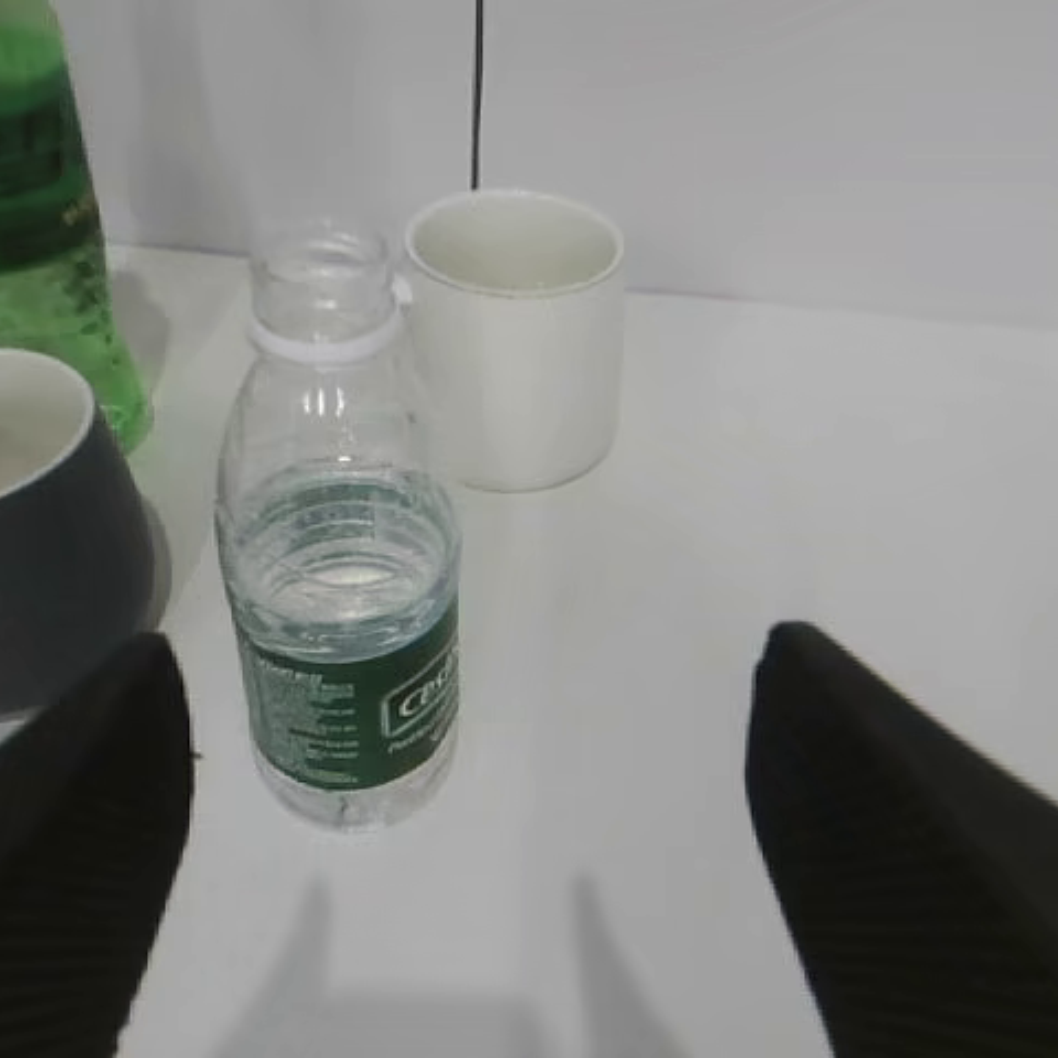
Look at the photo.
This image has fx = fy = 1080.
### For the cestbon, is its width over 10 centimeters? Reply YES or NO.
NO

